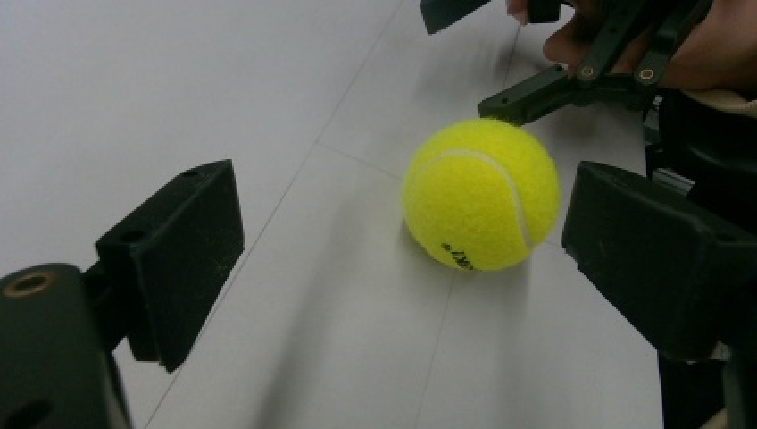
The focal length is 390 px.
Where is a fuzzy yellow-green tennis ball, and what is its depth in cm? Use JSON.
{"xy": [479, 186], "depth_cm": 14.3}
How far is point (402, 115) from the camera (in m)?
0.24
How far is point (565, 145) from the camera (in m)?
0.26
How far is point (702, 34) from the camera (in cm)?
21.4
